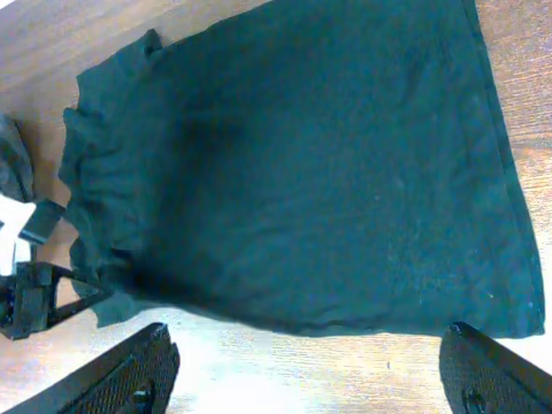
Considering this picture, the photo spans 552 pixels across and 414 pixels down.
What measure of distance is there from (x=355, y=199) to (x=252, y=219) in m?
0.120

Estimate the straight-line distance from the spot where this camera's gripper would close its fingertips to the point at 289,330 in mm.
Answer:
310

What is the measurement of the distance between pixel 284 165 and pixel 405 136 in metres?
0.129

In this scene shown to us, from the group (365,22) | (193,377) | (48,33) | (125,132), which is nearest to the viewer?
(365,22)

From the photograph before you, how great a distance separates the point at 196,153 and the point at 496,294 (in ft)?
1.154

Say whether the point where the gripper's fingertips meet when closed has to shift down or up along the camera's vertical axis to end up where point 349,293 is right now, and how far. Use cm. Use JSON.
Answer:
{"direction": "down", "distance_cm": 5.0}

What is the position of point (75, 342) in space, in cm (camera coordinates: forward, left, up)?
(55.4, 28.5, -19.3)

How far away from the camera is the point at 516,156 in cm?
29.9

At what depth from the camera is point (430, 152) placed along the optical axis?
0.331 meters

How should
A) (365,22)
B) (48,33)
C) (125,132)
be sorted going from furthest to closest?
(48,33)
(125,132)
(365,22)

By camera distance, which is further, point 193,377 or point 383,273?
point 193,377

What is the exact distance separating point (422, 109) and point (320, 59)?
0.402 feet

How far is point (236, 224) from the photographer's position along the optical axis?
1.405 feet

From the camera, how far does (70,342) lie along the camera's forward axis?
55.8 cm

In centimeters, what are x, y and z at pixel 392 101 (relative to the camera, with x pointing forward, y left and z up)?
(35.0, -11.3, 10.1)

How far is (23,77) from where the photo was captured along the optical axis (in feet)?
2.130

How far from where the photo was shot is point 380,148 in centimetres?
35.4

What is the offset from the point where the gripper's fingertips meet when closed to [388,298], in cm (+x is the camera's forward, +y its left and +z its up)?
(24.8, -9.8, -5.1)

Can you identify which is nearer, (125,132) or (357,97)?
(357,97)

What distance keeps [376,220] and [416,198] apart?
0.141 ft

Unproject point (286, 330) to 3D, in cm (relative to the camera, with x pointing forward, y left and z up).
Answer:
(39.1, -1.2, -12.9)

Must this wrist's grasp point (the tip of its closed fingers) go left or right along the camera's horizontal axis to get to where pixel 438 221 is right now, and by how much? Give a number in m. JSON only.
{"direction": "right", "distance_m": 0.139}

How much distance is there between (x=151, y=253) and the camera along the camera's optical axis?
1.579ft

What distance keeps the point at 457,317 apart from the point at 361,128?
0.645 ft

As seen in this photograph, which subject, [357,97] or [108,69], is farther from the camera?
[108,69]

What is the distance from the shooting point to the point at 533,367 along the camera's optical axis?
0.210 ft

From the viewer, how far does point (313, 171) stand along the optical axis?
1.267 ft
